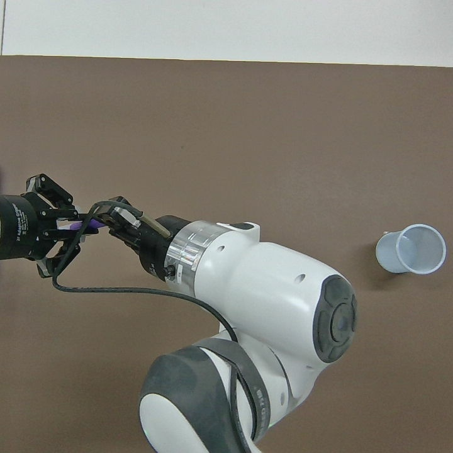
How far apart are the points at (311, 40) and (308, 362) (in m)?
0.80
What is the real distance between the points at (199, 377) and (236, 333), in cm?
7.6
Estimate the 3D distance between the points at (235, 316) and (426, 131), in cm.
77.5
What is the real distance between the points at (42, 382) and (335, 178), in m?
0.71
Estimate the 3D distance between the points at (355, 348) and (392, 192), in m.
0.33
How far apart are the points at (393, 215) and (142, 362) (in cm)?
59.2
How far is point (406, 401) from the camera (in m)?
0.84
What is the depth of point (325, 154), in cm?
91.1
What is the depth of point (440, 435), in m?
0.82
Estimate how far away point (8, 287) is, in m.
0.86
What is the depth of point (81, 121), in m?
0.92
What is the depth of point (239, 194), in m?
0.89
